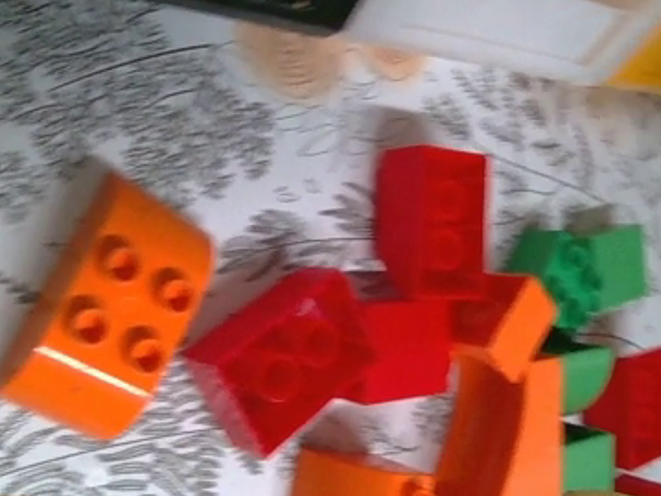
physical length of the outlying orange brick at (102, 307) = 59 millimetres.
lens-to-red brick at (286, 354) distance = 197 millimetres.
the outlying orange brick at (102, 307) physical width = 36 millimetres.
